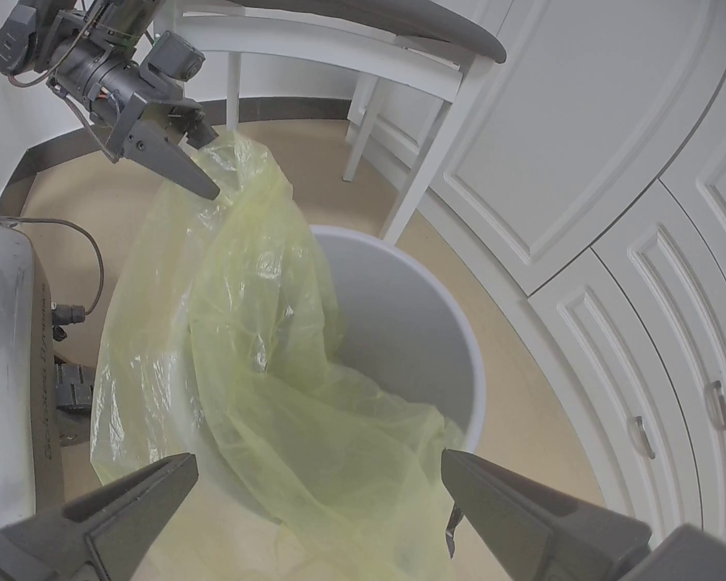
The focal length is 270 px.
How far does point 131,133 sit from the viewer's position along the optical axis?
12.0 centimetres

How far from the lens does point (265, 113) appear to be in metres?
0.87

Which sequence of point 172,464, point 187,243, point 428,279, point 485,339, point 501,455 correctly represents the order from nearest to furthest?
point 172,464 < point 187,243 < point 428,279 < point 501,455 < point 485,339

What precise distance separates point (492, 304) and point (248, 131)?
0.94 metres

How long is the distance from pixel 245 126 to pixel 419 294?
961 mm

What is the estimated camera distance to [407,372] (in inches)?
10.45

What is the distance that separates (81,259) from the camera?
0.35 m

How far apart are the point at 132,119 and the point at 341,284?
223 millimetres

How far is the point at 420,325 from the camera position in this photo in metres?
0.25

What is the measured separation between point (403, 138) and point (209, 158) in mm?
680

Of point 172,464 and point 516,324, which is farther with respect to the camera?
point 516,324

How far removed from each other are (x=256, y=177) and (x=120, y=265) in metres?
0.43

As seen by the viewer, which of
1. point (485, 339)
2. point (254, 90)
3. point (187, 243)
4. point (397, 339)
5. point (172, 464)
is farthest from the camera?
point (254, 90)

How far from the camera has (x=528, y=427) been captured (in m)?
0.48

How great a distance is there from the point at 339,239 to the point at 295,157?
2.205 feet

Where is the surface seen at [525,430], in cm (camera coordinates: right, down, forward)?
(34.8, 27.2, 47.1)

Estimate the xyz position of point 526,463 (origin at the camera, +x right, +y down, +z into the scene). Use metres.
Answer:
(0.339, 0.323, 0.428)

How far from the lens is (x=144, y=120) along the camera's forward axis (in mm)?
128

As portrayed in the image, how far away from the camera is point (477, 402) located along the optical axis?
184 millimetres

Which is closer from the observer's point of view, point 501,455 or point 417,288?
point 417,288

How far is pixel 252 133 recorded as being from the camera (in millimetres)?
813

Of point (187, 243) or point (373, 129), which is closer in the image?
point (187, 243)

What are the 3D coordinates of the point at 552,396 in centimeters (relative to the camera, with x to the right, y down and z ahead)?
(46.3, 23.3, 54.9)
